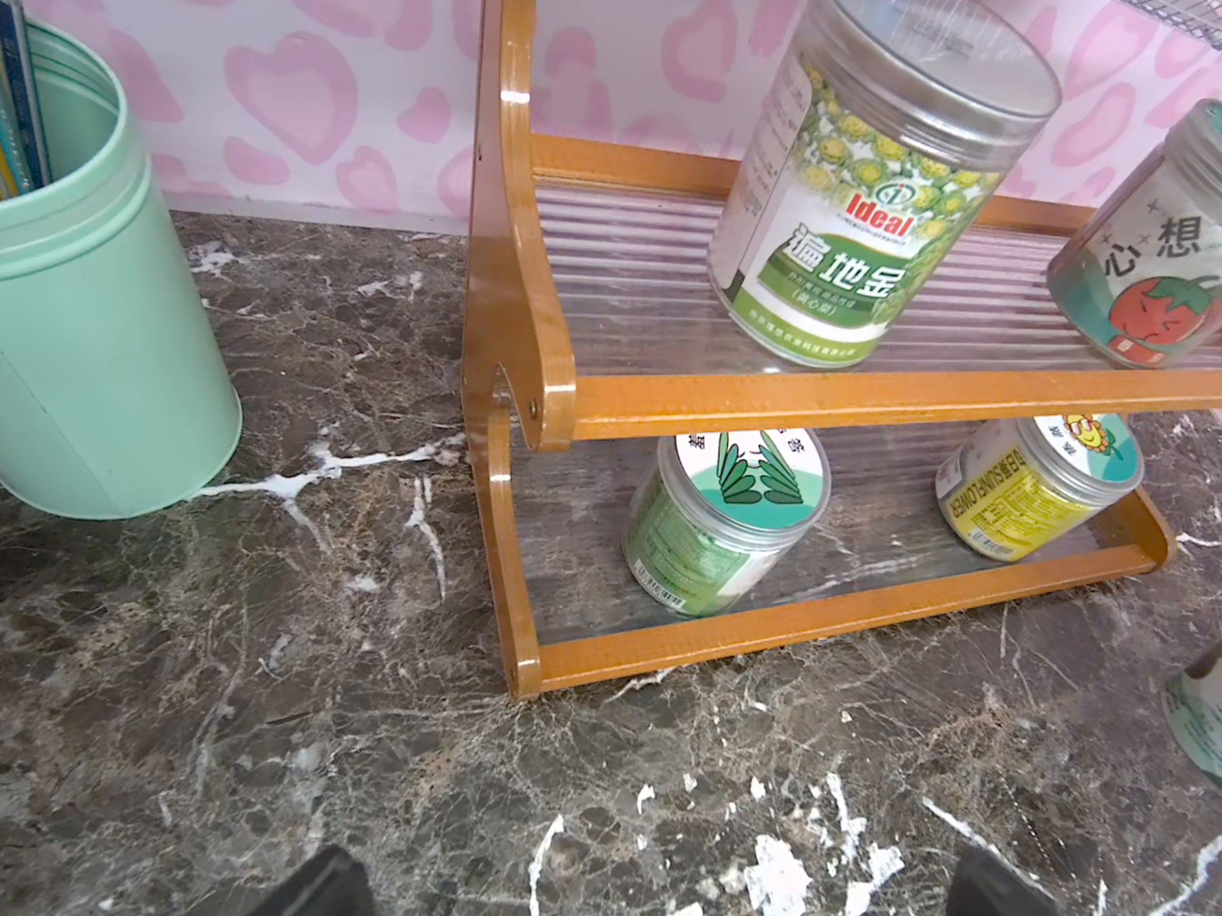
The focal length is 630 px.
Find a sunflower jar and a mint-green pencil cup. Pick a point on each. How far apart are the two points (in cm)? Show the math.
Sunflower jar: pixel (911, 102), depth ≈ 17.6 cm
Mint-green pencil cup: pixel (32, 309), depth ≈ 20.7 cm
Gap in the image plane ≈ 28.2 cm
Depth gap = 20.7 − 17.6 = 3.1 cm
Straight-line distance = √(gap in the image plane² + depth gap²) = √(28.2² + 3.1²) = 28.4 cm
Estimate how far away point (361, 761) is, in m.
0.281
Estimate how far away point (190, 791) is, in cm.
25.8
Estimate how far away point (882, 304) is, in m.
0.231
